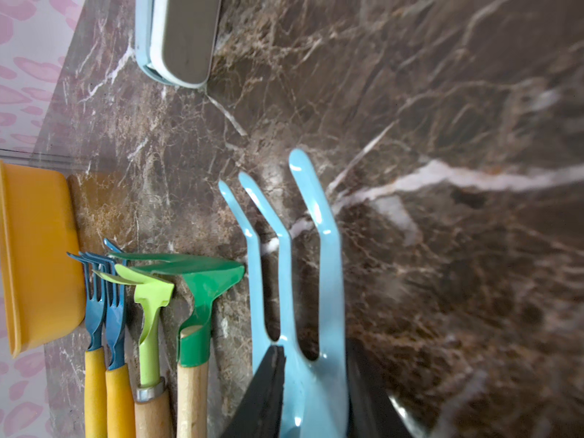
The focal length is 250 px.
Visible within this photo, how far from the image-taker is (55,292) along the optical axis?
0.331 m

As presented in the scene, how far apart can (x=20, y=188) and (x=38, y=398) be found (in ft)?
2.187

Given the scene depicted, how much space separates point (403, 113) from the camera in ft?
0.266

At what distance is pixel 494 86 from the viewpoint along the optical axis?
65mm

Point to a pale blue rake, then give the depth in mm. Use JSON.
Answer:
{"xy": [316, 390], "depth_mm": 91}

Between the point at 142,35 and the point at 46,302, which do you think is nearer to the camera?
the point at 142,35

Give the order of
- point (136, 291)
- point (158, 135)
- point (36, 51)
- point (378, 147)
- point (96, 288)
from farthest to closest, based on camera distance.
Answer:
1. point (36, 51)
2. point (96, 288)
3. point (136, 291)
4. point (158, 135)
5. point (378, 147)

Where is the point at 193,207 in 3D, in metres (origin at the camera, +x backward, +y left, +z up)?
(-0.169, 0.065, 0.007)

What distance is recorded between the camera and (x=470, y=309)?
2.79 inches

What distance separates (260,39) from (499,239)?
0.129 metres

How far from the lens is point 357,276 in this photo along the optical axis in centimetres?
9.4

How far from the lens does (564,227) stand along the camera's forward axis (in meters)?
0.057

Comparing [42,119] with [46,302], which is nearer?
[46,302]

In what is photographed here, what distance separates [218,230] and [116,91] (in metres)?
0.201

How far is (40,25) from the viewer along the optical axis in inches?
14.77

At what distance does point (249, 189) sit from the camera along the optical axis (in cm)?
12.9

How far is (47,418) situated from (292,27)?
1.035 m

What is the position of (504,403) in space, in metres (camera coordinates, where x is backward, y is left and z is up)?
(-0.066, -0.061, -0.049)
